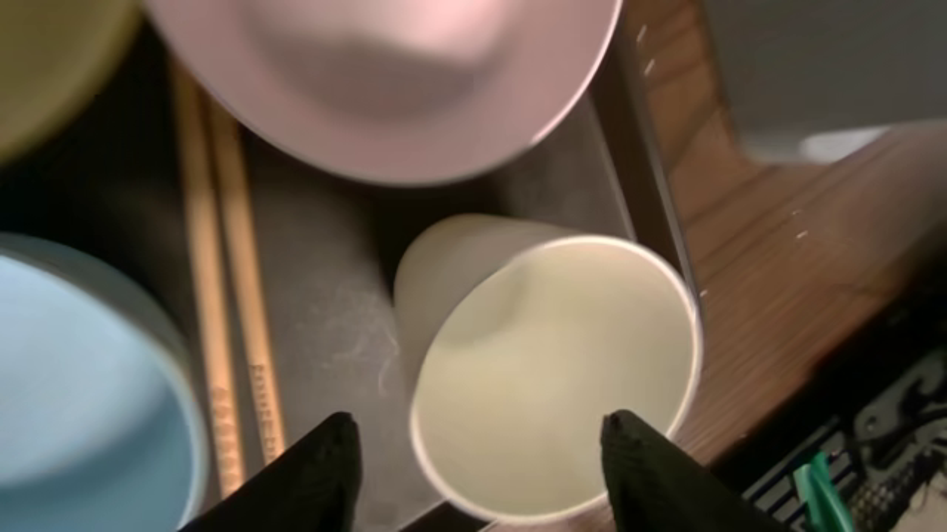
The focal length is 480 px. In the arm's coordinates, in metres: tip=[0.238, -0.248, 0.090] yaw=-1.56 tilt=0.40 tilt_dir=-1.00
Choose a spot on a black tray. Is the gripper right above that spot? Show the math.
Black tray: pixel (91, 191)
Spot straight below the gripper: (396, 306)
Gap right in the image ≈ -0.089 m
Gap up in the image ≈ 0.042 m
Image right, in the arm's axes = (cos(yaw), sin(yaw)) = (cos(-1.56), sin(-1.56)) = (0.011, -1.000)
Image up, in the arm's axes = (-sin(yaw), cos(yaw)) = (1.000, 0.011)
Move = gap right · image right + gap up · image up = -0.089 · (0.011, -1.000) + 0.042 · (1.000, 0.011) = (0.041, 0.089) m
Goal = tip + move = (0.238, -0.248) + (0.041, 0.089) = (0.279, -0.159) m
Distance to move = √(0.041² + 0.089²) = 0.098 m
Lined up (within 0.02 m)? 0.098 ≥ 0.02, so no
